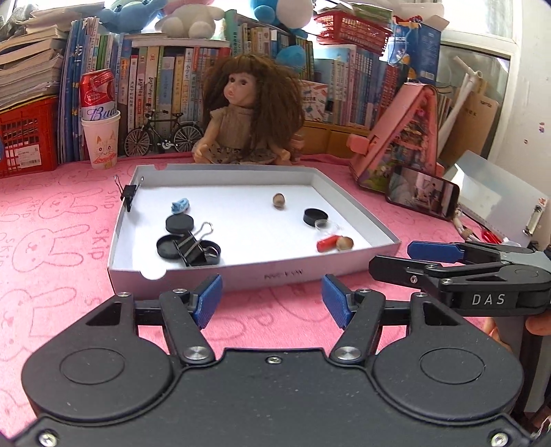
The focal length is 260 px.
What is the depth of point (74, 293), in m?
0.17
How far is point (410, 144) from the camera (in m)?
0.46
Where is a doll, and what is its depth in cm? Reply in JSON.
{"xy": [248, 113], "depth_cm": 43.7}
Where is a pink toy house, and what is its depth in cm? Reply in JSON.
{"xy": [406, 138], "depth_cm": 45.0}
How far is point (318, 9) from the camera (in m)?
0.55
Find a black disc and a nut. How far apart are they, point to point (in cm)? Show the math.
Black disc: at (180, 224), depth ≈ 27.4 cm
Nut: at (279, 200), depth ≈ 36.2 cm
Offset in the image plane ≈ 11.6 cm
Depth offset = 36.2 - 27.4 = 8.8 cm
Distance = √(offset in the image plane² + depth offset²) = √(11.6² + 8.8²) = 14.6 cm
